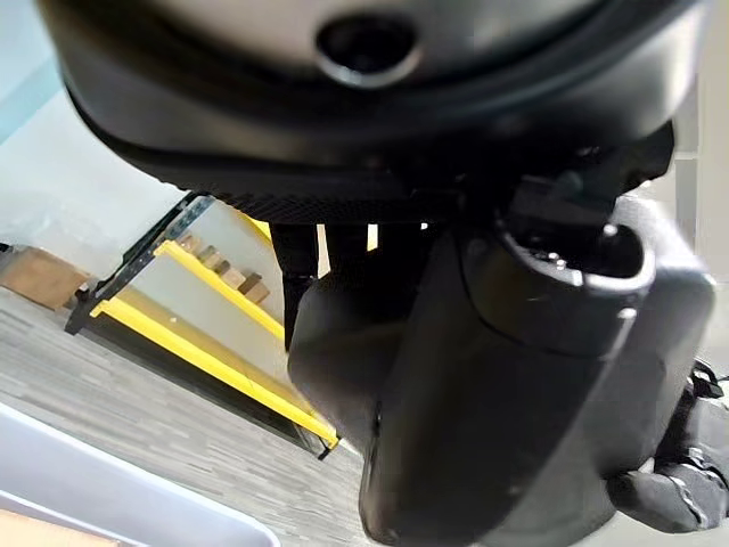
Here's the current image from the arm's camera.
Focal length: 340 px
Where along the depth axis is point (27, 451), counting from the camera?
That's 39.4 centimeters.
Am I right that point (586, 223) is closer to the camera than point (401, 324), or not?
Yes
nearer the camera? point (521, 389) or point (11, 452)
Point (521, 389) sits closer.
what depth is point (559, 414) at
About 7.0 centimeters.
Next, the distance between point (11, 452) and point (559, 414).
Straight line: 57.5 centimeters.
